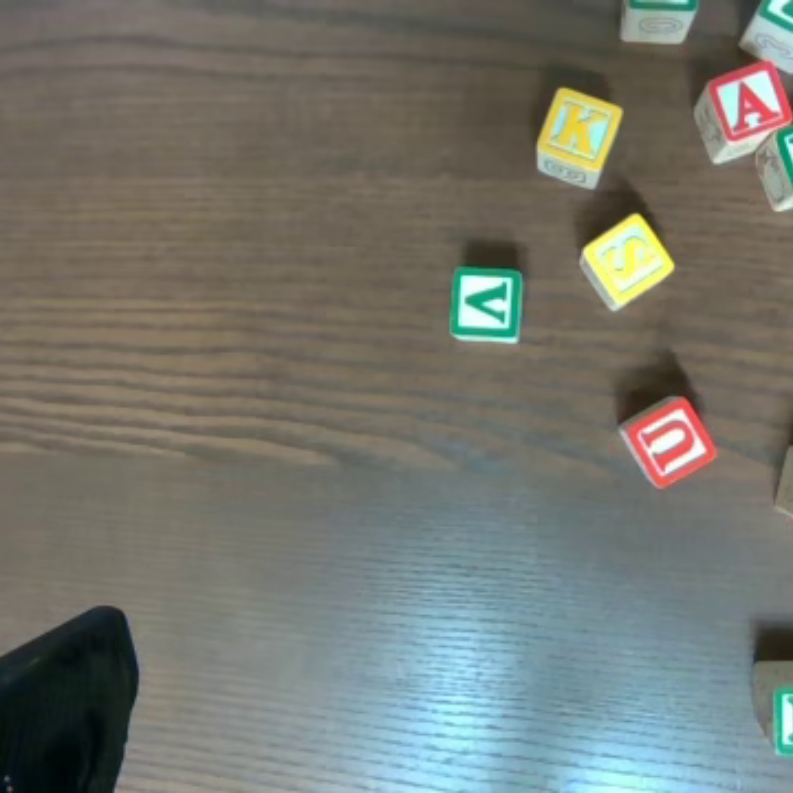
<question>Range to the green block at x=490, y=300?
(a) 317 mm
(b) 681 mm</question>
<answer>(a)</answer>
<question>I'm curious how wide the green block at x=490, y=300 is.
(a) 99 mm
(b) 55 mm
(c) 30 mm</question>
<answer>(c)</answer>
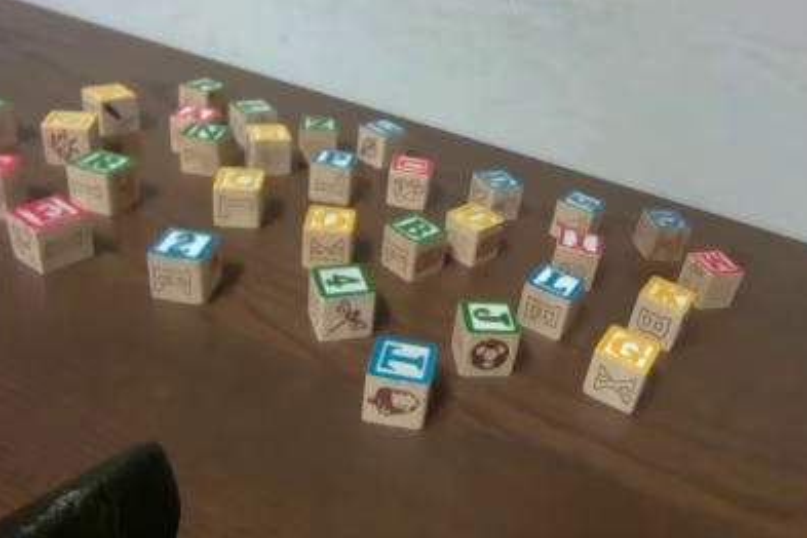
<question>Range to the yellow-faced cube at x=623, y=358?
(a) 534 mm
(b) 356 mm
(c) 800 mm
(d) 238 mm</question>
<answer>(b)</answer>
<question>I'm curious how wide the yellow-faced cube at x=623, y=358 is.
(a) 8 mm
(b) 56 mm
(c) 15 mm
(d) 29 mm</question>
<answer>(d)</answer>
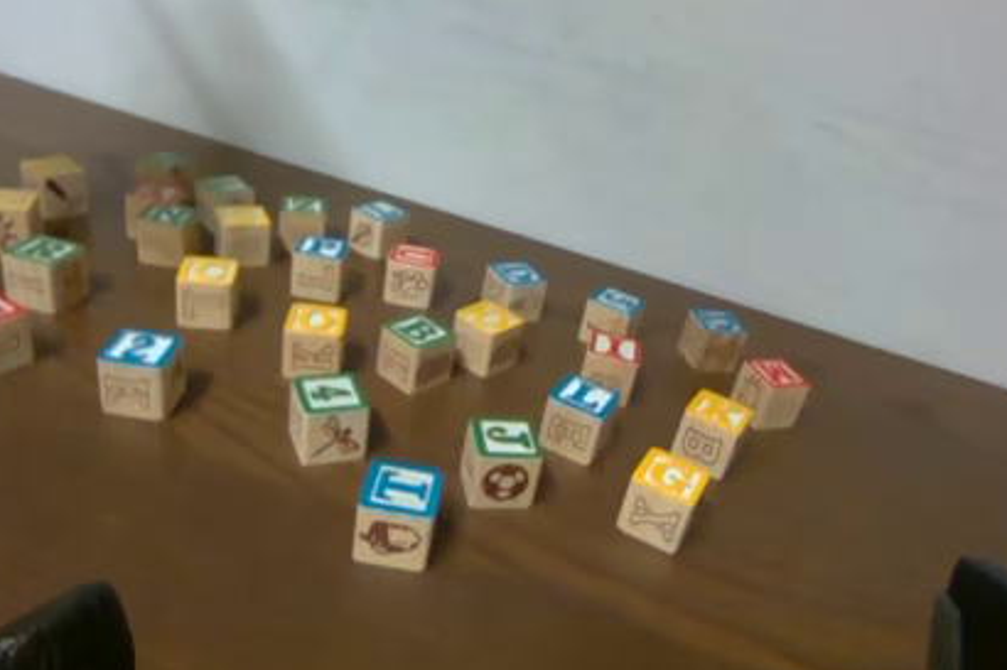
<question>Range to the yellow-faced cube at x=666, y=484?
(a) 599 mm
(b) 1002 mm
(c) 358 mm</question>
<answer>(c)</answer>
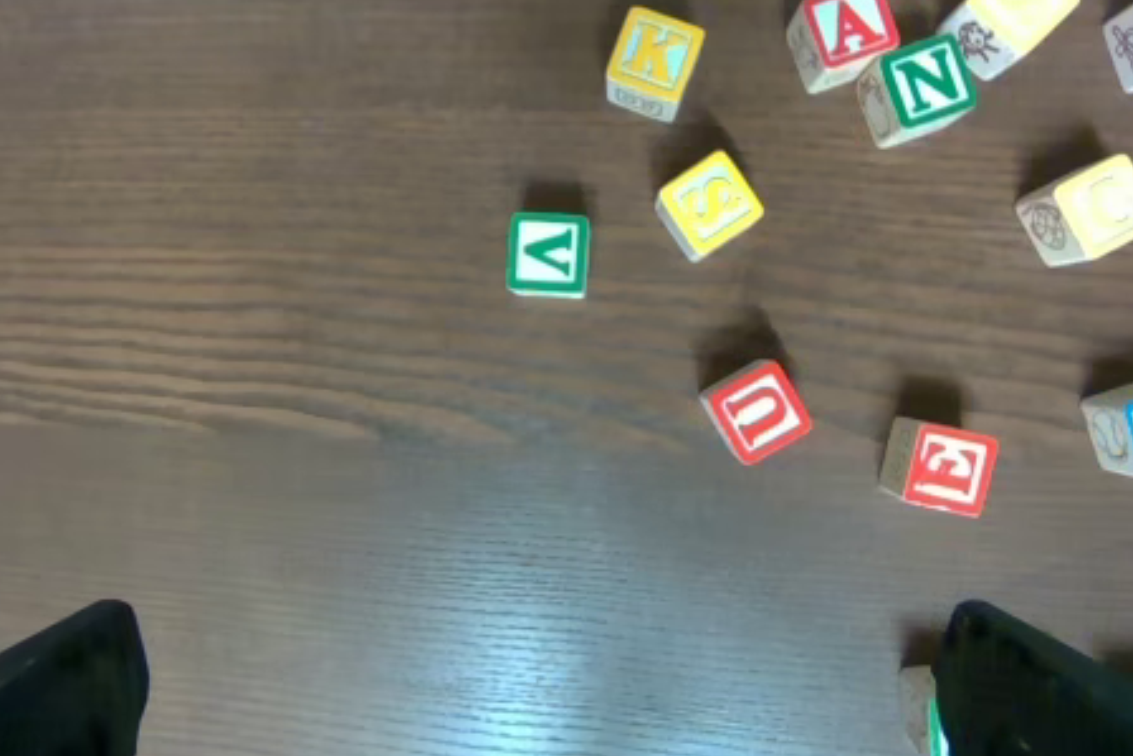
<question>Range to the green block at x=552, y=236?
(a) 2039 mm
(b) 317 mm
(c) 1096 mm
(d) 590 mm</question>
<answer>(b)</answer>
